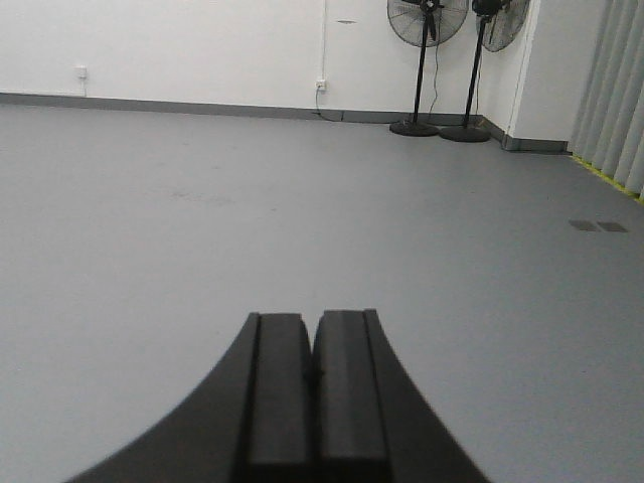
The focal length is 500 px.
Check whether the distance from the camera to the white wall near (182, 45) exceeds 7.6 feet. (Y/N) Y.
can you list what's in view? two standing fans, white walls, wall sockets, grey floor, dark gripper fingers
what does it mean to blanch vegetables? boil briefly, then chill in ice water
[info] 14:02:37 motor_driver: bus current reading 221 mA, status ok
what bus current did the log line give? the log line gave a bus current of 221 mA.
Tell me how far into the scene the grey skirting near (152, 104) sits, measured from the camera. Roughly 13.5 feet.
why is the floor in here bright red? it isn't red, the floor is a plain grey.
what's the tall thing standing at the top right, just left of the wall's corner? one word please fan
